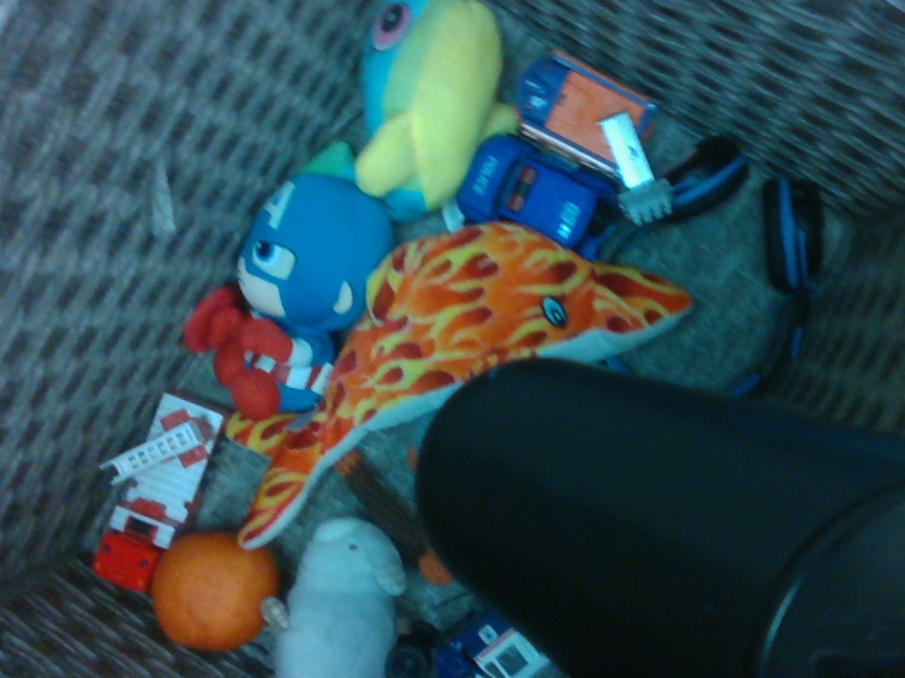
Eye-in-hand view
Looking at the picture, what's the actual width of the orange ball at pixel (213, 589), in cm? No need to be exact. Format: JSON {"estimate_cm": 7}
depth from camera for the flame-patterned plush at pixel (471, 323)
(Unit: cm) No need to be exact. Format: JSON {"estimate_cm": 60}
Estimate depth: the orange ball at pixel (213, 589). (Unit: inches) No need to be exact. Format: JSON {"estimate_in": 25}
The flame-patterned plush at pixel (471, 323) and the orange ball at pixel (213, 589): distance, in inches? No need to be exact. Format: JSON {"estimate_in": 9}
